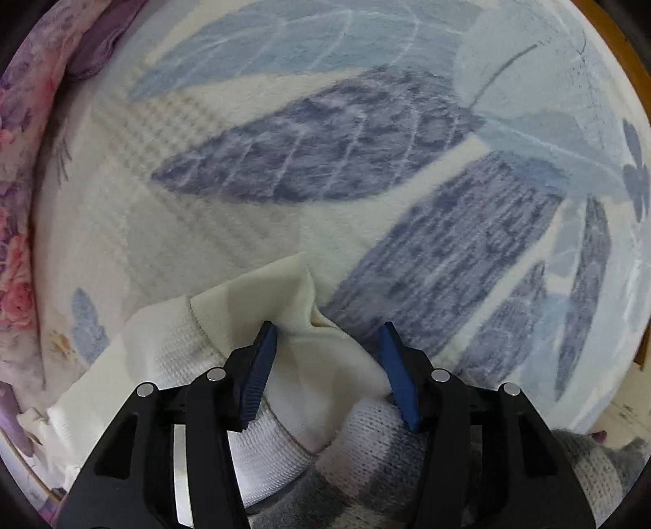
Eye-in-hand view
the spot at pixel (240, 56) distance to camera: 3.5 inches.
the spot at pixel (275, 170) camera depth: 4.0 inches.
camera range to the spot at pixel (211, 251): 4.1 inches.
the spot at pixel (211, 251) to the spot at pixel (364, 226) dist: 2.7 inches.
